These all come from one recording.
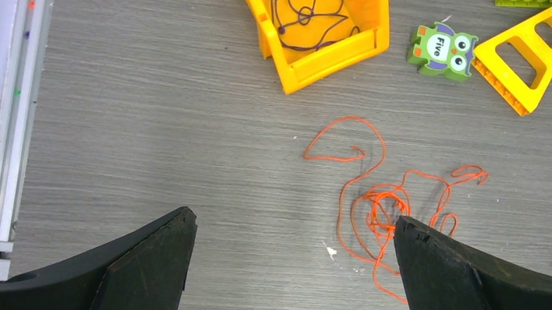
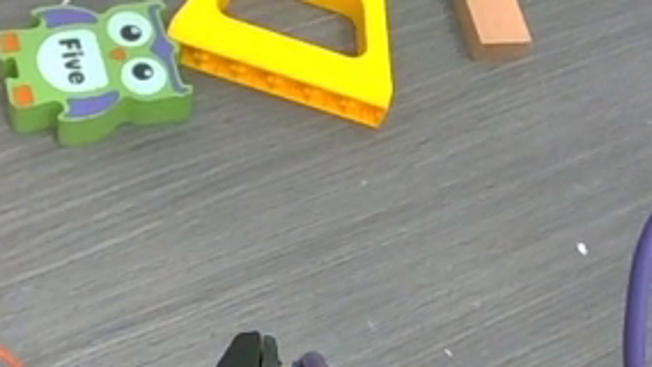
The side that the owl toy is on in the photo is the left.
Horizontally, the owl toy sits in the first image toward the right.
